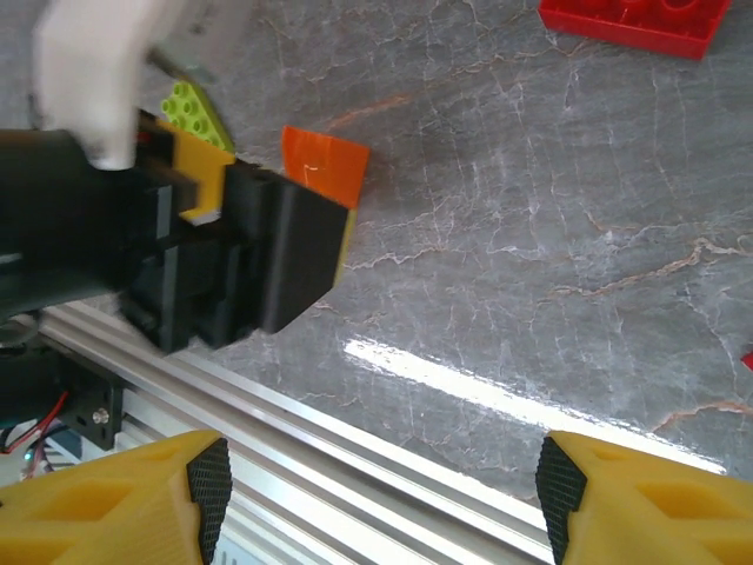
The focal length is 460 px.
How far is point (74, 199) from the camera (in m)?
0.131
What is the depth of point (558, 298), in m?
0.214
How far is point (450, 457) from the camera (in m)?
0.249
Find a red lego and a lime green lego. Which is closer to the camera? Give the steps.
Red lego: pixel (678, 28), depth ≈ 16.6 cm
Lime green lego: pixel (190, 111), depth ≈ 30.8 cm
Compare the depths: 16.6 < 30.8
Answer: red lego
